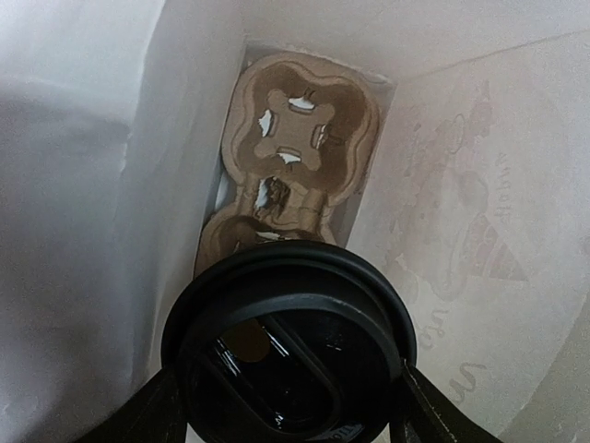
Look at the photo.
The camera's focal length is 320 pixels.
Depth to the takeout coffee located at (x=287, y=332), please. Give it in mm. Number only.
83
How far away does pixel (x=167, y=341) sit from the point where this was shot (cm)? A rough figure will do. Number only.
9
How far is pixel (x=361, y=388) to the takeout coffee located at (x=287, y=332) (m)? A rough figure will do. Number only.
0.03
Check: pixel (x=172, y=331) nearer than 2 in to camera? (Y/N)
N
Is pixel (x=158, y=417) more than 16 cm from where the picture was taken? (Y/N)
N
